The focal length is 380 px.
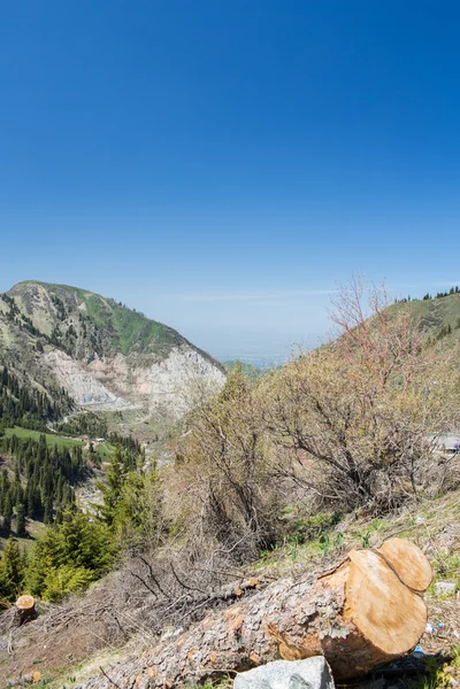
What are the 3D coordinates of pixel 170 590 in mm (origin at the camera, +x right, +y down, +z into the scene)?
(-1278, 5324, 8266)

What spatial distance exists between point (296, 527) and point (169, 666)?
8.45 metres

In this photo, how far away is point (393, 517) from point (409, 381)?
594 centimetres

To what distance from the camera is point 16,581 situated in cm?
3023

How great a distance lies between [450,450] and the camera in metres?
13.4

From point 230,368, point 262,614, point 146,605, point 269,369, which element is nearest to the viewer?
point 262,614

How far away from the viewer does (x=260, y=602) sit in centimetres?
452

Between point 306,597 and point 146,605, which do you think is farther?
point 146,605

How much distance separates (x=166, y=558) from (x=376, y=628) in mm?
9795

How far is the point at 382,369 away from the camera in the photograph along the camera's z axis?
605 inches

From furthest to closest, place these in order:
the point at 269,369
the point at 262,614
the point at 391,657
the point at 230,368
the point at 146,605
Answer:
1. the point at 230,368
2. the point at 269,369
3. the point at 146,605
4. the point at 262,614
5. the point at 391,657

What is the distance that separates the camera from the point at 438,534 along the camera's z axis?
22.6 feet

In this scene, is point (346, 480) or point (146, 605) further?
point (346, 480)

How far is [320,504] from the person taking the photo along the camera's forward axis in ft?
42.7

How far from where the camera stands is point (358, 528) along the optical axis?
9.95 meters

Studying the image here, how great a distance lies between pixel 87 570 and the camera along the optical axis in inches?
808

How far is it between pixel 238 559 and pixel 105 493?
72.0ft

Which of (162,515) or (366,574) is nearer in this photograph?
(366,574)

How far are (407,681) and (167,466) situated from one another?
589 inches

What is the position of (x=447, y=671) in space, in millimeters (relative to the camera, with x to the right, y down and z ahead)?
(2163, 3247, 3801)

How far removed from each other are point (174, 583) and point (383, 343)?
528 inches

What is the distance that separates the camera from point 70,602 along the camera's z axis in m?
13.8

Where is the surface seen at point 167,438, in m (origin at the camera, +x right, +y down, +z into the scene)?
(-2.70, 4.03, 16.48)
